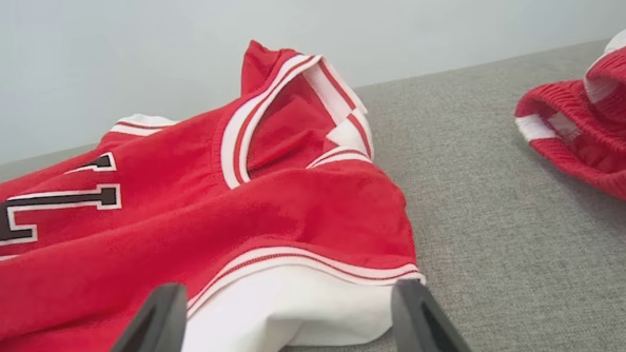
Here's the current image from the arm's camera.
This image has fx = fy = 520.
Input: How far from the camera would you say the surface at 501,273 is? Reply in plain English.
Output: Roughly 7.8 in.
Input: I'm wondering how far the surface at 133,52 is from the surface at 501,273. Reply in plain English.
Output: The distance is about 19.0 in.
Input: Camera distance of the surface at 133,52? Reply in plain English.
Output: Estimated at 22.2 in.
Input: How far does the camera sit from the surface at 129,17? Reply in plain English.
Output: That's 21.6 in.
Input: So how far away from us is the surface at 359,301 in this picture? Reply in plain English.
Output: 6.9 in or so.
